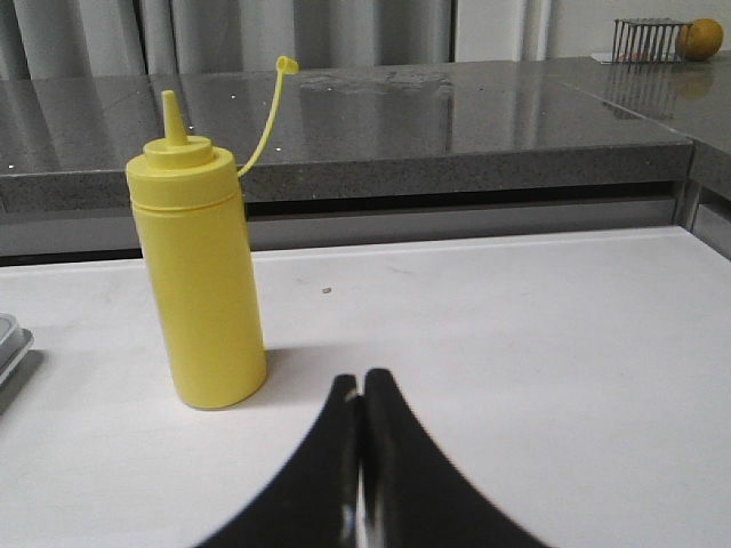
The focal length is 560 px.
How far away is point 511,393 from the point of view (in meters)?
0.383

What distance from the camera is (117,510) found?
311 mm

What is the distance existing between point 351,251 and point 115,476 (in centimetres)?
31.9

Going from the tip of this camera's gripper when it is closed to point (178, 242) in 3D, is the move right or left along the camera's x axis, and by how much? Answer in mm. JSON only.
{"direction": "left", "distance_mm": 107}

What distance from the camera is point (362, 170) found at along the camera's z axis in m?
0.554

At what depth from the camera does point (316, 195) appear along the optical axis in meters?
0.563

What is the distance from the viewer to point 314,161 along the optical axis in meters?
0.557

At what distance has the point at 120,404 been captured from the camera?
0.388 meters

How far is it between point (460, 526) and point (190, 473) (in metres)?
0.303

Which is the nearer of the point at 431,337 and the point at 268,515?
the point at 268,515

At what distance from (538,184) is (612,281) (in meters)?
0.121

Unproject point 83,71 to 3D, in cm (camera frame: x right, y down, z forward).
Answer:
(-54.8, -37.3, 111.8)

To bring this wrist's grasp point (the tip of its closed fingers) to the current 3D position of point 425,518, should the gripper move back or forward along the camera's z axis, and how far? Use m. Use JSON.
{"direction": "back", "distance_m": 0.048}

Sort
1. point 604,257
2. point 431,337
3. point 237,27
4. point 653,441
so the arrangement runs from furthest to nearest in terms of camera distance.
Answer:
point 237,27
point 604,257
point 431,337
point 653,441

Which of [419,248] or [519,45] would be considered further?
[519,45]

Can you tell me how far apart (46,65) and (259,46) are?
40.4 cm

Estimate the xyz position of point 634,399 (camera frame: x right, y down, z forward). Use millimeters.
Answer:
(179, 91, 374)

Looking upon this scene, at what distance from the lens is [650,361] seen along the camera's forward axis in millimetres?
409

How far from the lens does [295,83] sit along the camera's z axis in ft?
3.172

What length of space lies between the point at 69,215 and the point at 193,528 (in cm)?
38.3

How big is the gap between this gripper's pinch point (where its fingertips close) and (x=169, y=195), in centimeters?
23.1

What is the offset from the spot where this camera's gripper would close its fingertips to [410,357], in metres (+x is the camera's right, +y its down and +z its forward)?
(0.033, 0.041, 0.307)

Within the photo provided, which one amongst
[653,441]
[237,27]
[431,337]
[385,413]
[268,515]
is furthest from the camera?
[237,27]

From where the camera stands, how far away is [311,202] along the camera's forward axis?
0.596 metres

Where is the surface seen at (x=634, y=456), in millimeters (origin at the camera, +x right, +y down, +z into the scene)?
(158, 114, 330)

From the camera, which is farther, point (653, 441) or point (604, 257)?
point (604, 257)

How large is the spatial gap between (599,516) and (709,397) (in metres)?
0.137
